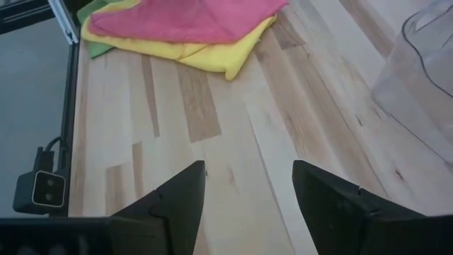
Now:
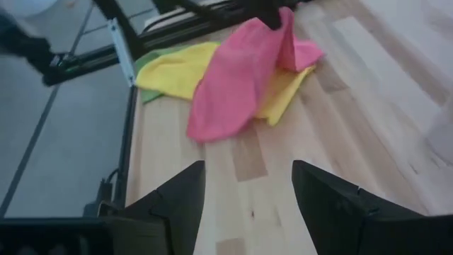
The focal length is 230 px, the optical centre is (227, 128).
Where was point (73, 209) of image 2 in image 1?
[11, 181]
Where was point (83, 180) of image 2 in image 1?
[21, 150]
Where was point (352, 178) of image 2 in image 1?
[303, 132]
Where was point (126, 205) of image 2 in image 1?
[72, 173]
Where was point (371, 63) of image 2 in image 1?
[328, 17]
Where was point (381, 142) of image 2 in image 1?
[332, 96]
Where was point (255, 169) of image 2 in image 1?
[209, 128]
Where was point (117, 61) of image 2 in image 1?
[53, 15]
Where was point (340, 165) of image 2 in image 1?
[293, 120]
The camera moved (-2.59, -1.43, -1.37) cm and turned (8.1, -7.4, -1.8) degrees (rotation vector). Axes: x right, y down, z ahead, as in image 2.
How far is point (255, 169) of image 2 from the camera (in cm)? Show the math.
Match in image 1: (209, 128)
Lens distortion: small
Without the rotation = (209, 128) rotated by (-8.1, 7.4, 1.8) degrees = (238, 161)
Shift in x = 238 - 255 = -17 px
Pixels from centre = 238 - 227 = 11 px
Depth = (focal length * move right - pixels from centre * move ahead) / shift = (230 * (-2.59) - 11 * (-1.37)) / (-17) = (-595.7 - (-15.07)) / (-17) = -580.63 / (-17) = 34.2 cm
